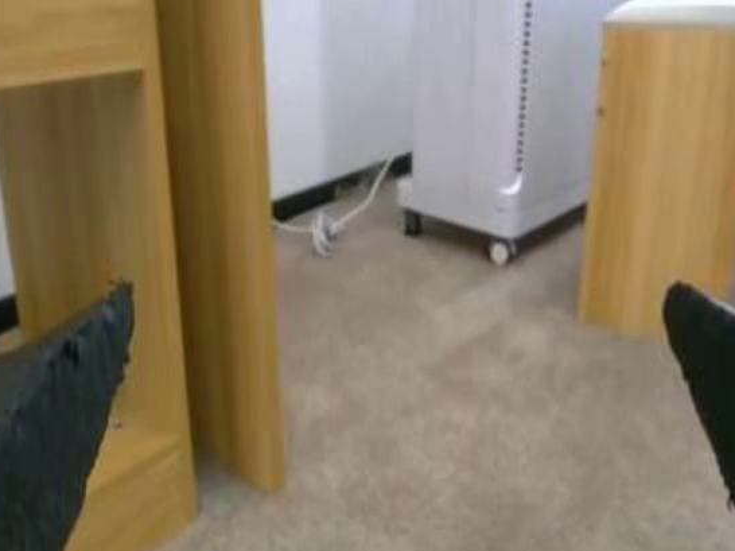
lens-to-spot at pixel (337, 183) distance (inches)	73.8
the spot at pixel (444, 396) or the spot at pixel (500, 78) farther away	spot at pixel (500, 78)
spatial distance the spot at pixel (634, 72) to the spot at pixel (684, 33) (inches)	3.2
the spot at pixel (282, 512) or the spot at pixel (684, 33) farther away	spot at pixel (684, 33)
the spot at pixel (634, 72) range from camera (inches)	42.6
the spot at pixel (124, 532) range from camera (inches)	27.2
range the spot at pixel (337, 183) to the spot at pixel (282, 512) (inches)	45.9
